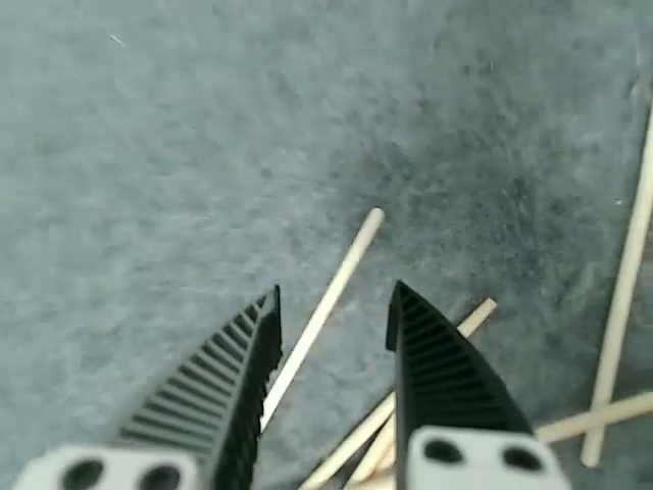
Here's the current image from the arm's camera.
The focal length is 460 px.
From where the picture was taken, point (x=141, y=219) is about 7.5 in away.
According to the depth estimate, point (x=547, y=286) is 6.7 in from the camera.
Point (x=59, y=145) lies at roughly 7.9 in from the camera.
